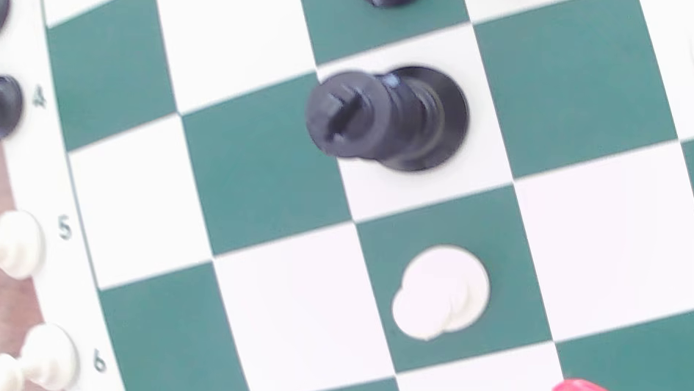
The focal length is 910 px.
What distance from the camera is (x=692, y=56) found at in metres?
0.182

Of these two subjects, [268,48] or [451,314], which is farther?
[268,48]

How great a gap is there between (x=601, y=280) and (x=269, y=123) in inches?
3.33

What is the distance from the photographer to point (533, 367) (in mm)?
197

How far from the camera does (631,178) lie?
18.9 cm

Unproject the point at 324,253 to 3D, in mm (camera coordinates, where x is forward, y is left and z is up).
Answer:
(210, 5, -13)

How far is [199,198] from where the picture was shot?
22.0 cm

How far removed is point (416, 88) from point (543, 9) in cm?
3.4

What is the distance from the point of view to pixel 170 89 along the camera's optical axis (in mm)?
221

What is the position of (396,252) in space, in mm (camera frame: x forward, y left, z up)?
(205, -11, -13)

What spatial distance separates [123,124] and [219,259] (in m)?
0.044

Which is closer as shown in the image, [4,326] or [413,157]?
[413,157]

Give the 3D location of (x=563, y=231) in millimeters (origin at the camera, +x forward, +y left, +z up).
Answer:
(193, -47, -8)

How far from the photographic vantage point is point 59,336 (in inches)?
9.13

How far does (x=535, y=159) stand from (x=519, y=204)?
1.1 centimetres

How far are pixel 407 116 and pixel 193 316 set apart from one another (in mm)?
89

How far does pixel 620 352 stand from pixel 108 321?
13.0cm

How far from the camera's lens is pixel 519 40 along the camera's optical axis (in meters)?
0.195

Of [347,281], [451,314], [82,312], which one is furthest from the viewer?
[82,312]

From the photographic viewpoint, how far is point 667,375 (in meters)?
0.188

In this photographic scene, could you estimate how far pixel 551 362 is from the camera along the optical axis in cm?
19.5

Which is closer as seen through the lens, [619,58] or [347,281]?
[619,58]

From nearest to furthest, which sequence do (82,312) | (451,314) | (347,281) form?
1. (451,314)
2. (347,281)
3. (82,312)
